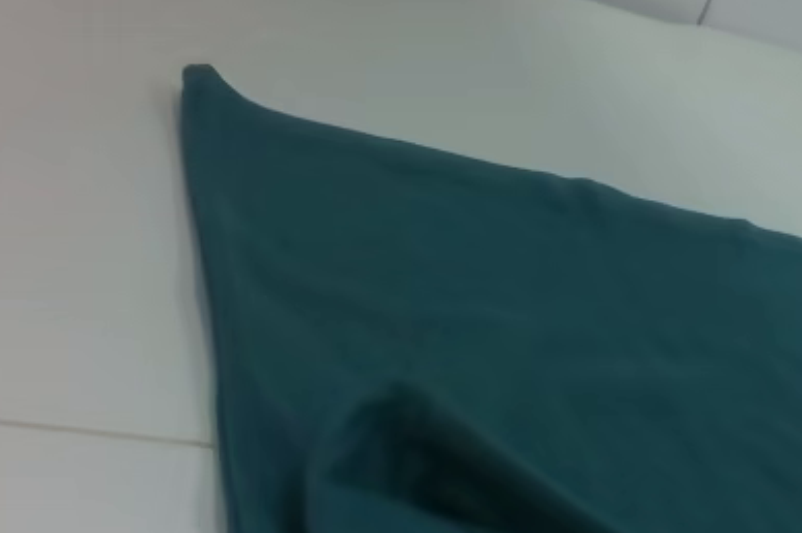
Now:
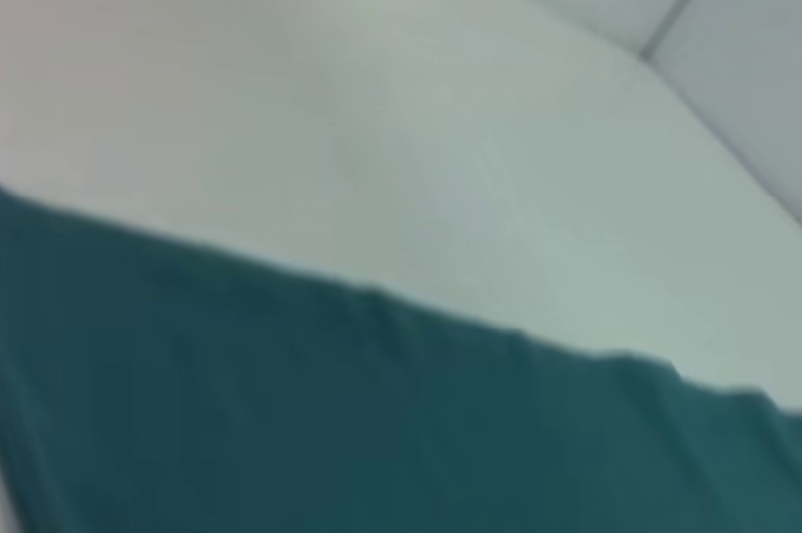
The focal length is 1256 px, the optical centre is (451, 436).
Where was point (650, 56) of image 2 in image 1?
out of view
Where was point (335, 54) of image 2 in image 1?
[687, 192]
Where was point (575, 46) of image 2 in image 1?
out of view
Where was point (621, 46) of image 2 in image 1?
out of view
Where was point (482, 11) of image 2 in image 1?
out of view
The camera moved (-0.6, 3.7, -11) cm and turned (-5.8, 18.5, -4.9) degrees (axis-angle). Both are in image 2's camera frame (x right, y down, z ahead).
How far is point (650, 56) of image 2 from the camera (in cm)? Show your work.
Match in image 1: out of view, so can't triangulate
Estimated depth ≈ 127.8 cm
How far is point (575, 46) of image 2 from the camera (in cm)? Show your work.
Match in image 1: out of view, so can't triangulate
Estimated depth ≈ 112.7 cm
